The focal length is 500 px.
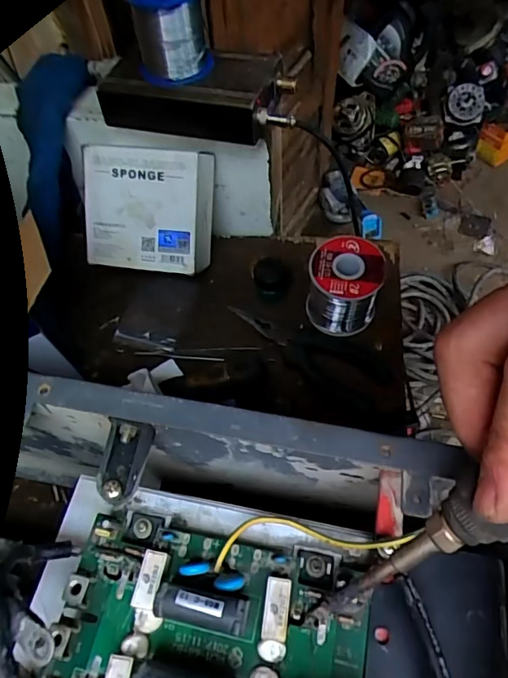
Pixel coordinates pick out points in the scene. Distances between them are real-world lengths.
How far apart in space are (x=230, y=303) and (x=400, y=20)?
0.654 meters

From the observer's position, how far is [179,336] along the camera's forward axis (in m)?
0.439

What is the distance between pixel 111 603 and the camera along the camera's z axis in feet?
0.682

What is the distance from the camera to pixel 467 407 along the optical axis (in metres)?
0.164

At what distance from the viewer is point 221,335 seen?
1.431ft

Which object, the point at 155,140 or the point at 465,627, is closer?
the point at 465,627

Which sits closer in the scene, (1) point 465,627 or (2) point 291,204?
(1) point 465,627

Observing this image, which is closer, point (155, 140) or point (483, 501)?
point (483, 501)

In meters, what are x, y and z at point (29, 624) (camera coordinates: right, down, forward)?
(-0.079, 0.101, 0.177)

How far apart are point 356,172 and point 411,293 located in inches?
11.96

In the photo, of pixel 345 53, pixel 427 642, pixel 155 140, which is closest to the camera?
pixel 427 642

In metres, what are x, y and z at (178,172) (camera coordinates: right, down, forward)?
(-0.060, -0.132, 0.396)

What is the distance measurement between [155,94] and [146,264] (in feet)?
0.434

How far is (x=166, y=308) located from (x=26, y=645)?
1.031ft

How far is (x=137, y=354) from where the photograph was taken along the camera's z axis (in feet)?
1.399

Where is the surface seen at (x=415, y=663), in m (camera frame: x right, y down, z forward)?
(0.063, 0.126, 0.194)

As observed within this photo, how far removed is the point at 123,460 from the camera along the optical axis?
0.808ft

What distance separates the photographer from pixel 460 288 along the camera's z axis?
111.5 centimetres

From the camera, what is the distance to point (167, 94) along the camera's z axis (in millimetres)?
370

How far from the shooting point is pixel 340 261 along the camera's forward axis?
40.3 cm

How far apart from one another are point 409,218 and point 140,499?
1.087 metres

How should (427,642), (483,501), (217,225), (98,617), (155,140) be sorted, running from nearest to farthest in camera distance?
(483,501) → (427,642) → (98,617) → (155,140) → (217,225)

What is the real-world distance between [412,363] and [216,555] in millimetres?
946
